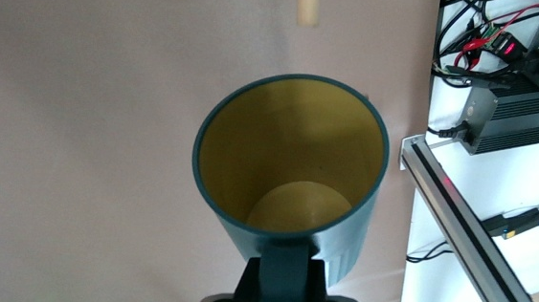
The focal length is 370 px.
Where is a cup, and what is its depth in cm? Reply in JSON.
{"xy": [291, 172], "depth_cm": 21.4}
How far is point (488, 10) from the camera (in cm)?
48.3
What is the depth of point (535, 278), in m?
1.372
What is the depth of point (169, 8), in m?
0.381
